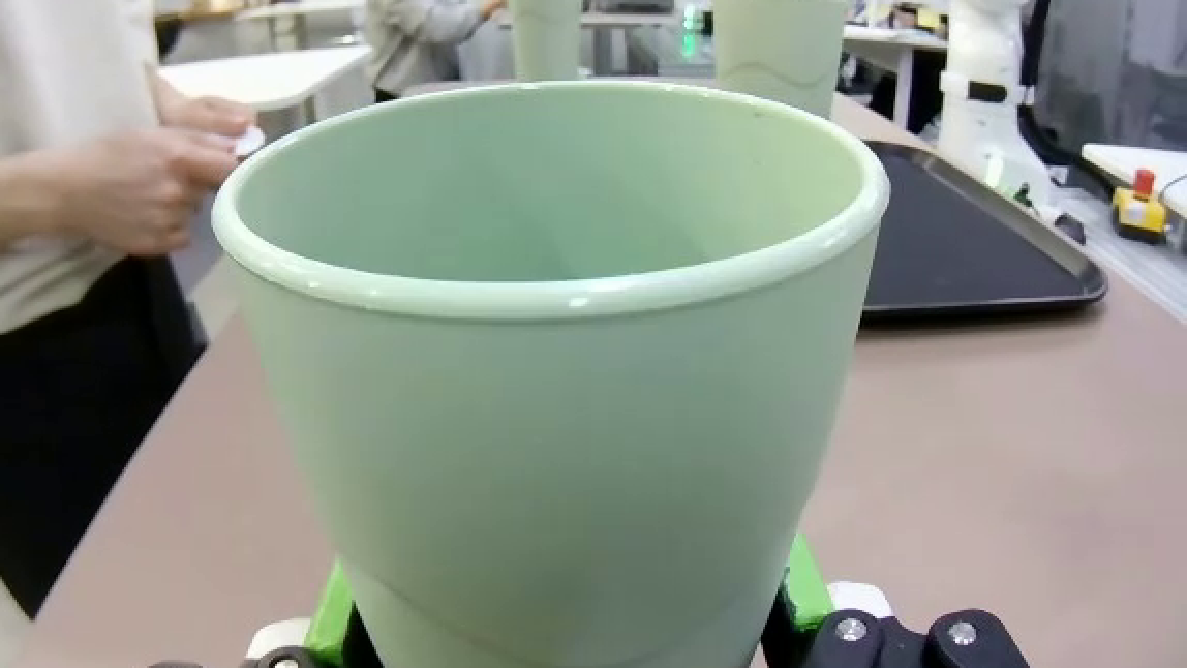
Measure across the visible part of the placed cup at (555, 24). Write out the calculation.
True size ≈ 7.3 cm
Edge pixels: (513, 24), (580, 24)
Apparent size = 580 - 513 = 67 px
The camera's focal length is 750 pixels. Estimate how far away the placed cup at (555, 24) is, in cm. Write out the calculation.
Depth = focal length * true size / apparent size = 750 * 7.3 / 67 = 81.7 cm
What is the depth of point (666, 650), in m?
0.083
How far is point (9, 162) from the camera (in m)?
0.381
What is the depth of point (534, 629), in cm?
7.7
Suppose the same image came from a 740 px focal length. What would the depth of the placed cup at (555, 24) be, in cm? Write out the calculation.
Depth = focal length * true size / apparent size = 740 * 7.3 / 67 = 80.6 cm
